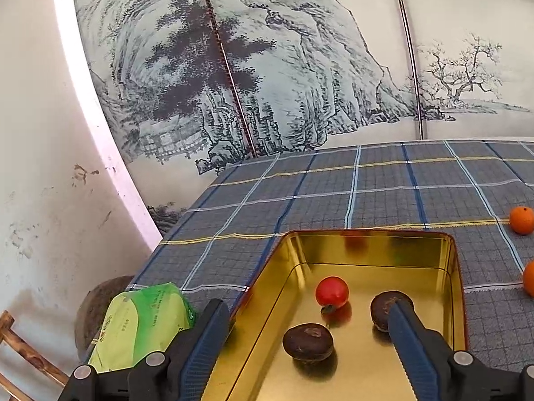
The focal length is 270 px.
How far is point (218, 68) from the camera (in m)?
0.630
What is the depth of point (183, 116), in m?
0.713
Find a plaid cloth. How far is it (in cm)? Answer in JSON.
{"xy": [348, 182], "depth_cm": 48.0}
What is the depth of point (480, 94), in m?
0.597
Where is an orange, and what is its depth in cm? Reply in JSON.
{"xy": [523, 218], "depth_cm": 26.0}
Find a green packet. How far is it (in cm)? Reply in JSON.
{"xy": [143, 320], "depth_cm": 21.5}
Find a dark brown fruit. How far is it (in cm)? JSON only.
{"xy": [306, 342], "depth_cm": 20.1}
